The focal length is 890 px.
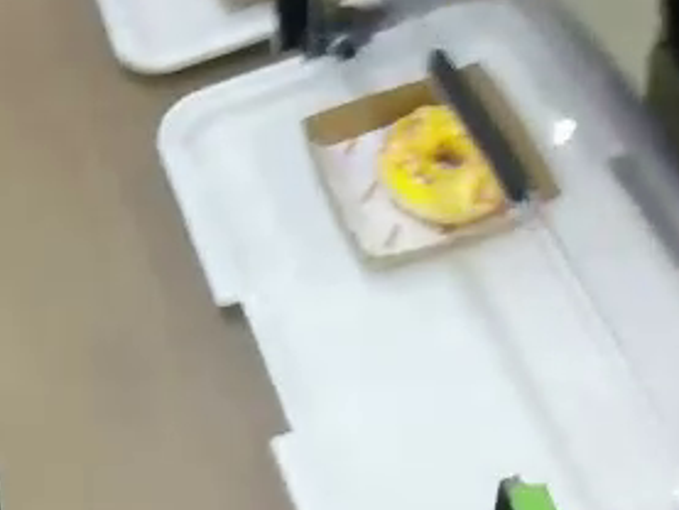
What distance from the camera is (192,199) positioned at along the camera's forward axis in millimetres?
611

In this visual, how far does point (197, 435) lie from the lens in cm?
54.9

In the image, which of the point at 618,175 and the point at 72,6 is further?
the point at 72,6

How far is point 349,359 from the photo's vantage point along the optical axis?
566mm

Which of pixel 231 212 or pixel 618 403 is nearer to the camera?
pixel 618 403

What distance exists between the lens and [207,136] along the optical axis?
653 mm

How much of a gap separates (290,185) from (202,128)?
0.268ft

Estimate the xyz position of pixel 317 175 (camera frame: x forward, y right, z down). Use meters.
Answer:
(0.639, -0.015, -0.057)

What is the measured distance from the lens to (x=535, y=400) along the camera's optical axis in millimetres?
548

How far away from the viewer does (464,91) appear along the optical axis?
0.425 m

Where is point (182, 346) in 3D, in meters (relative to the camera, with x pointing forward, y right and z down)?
(0.581, -0.103, 0.061)

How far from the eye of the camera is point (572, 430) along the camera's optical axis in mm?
537

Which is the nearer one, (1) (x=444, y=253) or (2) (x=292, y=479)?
(2) (x=292, y=479)

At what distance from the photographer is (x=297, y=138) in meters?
0.654

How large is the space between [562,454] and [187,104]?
364 millimetres

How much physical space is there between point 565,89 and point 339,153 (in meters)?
0.191

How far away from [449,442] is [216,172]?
0.257m

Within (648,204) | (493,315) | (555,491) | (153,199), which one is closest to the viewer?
(648,204)

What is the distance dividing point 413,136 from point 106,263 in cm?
23.4

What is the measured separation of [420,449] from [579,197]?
0.587ft

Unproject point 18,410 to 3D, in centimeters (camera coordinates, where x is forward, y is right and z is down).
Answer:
(55.9, -21.2, 10.5)

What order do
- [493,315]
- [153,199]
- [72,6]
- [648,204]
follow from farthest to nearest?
[72,6]
[153,199]
[493,315]
[648,204]

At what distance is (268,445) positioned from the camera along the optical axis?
545mm
